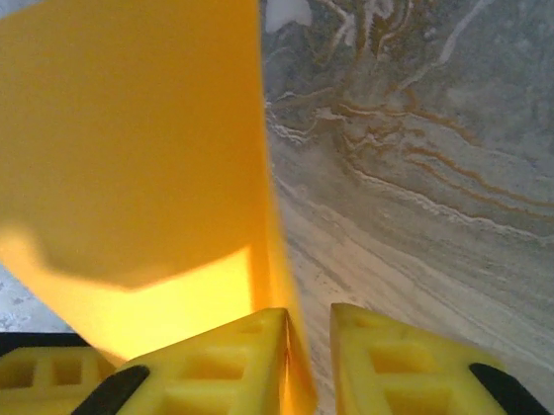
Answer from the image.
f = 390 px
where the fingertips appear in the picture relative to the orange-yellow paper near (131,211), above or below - below
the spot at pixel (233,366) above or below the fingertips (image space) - below
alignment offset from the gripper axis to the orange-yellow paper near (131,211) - 2.5 in to the left, then 0.0 in up
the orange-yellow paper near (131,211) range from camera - 5.6 in
